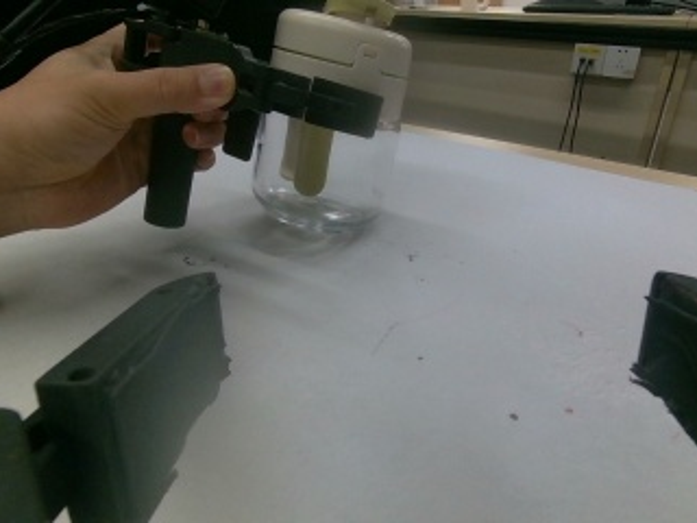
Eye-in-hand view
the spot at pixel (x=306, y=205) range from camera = 27.5 cm
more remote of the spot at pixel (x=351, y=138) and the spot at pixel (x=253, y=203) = the spot at pixel (x=253, y=203)
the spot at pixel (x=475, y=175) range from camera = 39.0 cm
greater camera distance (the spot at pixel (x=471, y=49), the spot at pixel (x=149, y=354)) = the spot at pixel (x=471, y=49)
